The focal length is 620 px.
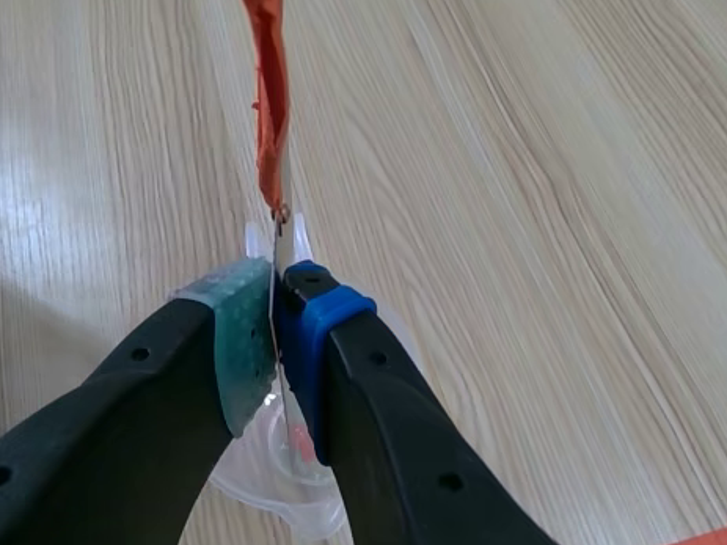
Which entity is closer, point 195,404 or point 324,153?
point 195,404

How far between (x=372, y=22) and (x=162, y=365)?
0.404 m

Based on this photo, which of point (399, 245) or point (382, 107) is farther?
point (382, 107)

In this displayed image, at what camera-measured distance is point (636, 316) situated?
0.338 m

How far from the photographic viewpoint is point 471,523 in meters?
0.061

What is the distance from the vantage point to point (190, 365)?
0.093 m

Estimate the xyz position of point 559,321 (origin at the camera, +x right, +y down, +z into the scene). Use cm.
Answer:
(10.6, 2.6, 33.8)

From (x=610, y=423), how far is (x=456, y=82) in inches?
9.27

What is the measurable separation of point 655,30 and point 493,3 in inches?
4.45

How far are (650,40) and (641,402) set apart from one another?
0.259 m

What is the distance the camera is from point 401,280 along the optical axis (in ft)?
1.148

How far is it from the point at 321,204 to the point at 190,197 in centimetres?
8.1

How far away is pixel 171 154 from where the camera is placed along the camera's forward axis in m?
0.390

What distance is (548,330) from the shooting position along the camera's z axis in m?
0.336

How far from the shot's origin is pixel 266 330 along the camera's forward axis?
0.126 m

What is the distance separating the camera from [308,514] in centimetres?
29.4

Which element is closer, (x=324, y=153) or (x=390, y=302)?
(x=390, y=302)

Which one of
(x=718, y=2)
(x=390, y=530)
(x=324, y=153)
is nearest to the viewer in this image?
(x=390, y=530)

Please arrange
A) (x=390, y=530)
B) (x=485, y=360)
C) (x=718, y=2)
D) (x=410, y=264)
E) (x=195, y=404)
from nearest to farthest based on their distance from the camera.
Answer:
1. (x=390, y=530)
2. (x=195, y=404)
3. (x=485, y=360)
4. (x=410, y=264)
5. (x=718, y=2)

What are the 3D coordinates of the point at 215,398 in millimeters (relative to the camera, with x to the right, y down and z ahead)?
(-25, 21, 104)

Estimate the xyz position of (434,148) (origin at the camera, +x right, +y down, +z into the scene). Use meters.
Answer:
(0.044, -0.078, 0.390)

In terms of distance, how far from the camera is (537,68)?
1.374 feet

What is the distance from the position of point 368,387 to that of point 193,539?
0.819ft
